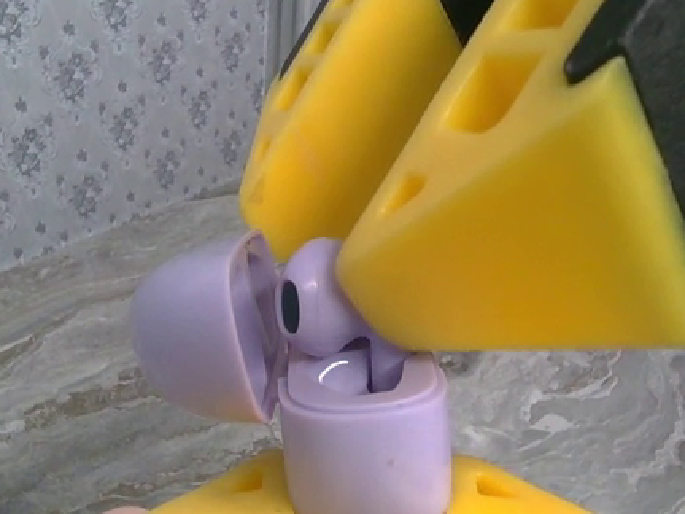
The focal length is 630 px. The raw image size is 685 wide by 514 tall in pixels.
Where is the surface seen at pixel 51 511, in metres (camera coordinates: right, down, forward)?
(-0.179, 0.156, 0.383)

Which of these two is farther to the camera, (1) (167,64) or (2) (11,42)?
(1) (167,64)

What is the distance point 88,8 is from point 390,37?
0.602m

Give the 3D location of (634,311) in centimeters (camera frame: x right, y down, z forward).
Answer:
(3.1, 0.6, 6.5)

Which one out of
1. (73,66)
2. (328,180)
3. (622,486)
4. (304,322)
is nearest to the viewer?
(304,322)

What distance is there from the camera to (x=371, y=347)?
77 millimetres

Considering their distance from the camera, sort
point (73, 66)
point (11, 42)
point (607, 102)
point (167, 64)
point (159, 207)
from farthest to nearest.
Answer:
point (159, 207), point (167, 64), point (73, 66), point (11, 42), point (607, 102)

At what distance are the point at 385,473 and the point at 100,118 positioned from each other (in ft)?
2.248

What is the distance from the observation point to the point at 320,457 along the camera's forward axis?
0.066 m

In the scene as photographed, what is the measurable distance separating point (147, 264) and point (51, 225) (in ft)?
0.395

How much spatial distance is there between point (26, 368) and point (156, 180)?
333 millimetres

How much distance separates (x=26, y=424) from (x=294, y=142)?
0.418 m

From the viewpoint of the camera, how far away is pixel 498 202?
0.062 m

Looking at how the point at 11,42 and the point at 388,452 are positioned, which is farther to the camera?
the point at 11,42

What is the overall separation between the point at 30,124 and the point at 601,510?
0.600m

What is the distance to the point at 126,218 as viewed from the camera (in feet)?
2.462

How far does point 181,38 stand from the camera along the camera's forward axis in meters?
0.731

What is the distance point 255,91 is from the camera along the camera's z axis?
86.9 centimetres

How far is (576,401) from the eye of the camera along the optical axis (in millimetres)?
520

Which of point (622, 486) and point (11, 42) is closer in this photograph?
point (622, 486)

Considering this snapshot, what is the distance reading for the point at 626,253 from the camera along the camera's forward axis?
6.1 centimetres

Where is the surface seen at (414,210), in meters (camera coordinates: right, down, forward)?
(0.008, -0.005, 0.069)

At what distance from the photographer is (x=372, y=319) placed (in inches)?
3.02
